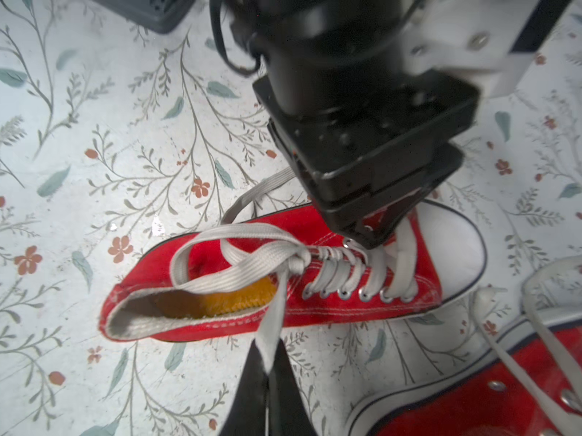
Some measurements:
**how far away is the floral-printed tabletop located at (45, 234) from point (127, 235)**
2.3 in

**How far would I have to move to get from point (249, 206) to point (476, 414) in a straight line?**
7.3 in

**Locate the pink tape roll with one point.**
I'd need a view that shows the pink tape roll, and this one doesn't.

